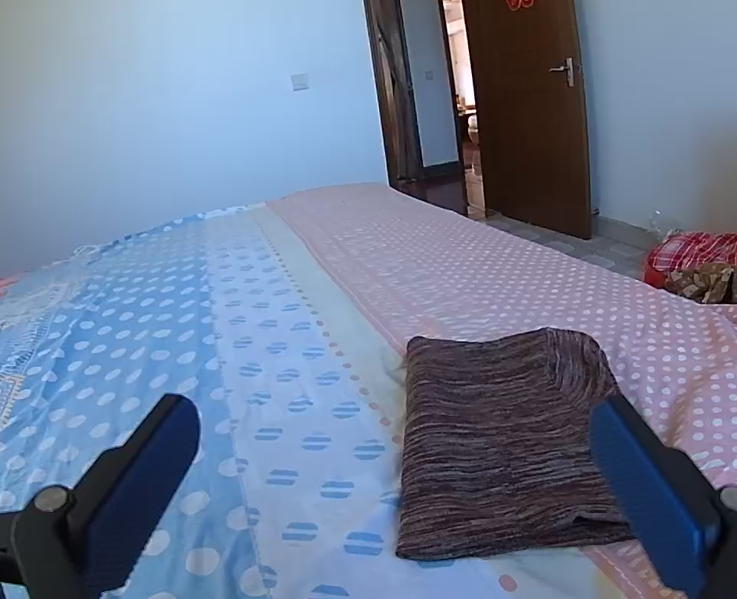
### What's the distance from my viewpoint to pixel <280, 511> in m? Format: JSON
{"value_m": 0.37}

### Determine the distance from pixel <280, 511> to pixel <637, 44>. Give it in m. Format: JSON
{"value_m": 2.35}

### How far off is pixel <162, 456> from whoever took this picture in m? Format: JSON
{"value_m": 0.09}

### From the camera's viewpoint, is pixel <315, 456> closer in than pixel <637, 44>? Format: JSON
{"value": true}

### Need to know the nearer one: pixel <37, 126> or pixel <493, 139>. Format: JSON
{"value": "pixel <37, 126>"}

### What depth does the camera see pixel <461, 112> at in m? Format: JSON
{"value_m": 4.45}

